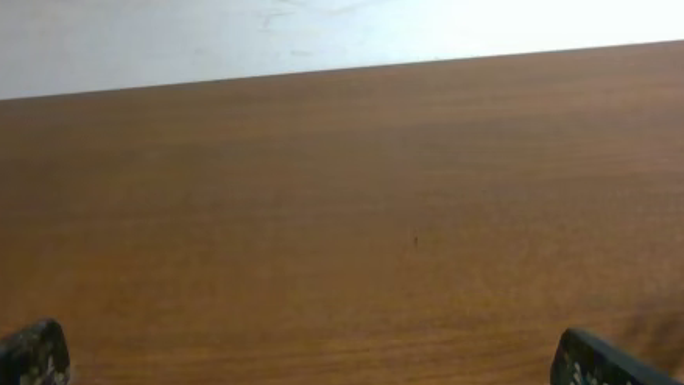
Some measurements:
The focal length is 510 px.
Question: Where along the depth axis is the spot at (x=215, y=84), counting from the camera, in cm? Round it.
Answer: 60 cm

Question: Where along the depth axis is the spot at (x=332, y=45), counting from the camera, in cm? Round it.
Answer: 59 cm

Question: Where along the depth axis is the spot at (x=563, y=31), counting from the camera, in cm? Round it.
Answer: 59 cm

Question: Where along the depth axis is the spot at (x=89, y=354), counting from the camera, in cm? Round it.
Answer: 29 cm

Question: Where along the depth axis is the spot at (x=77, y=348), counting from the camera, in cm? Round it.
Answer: 30 cm

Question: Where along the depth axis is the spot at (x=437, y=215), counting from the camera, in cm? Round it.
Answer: 37 cm

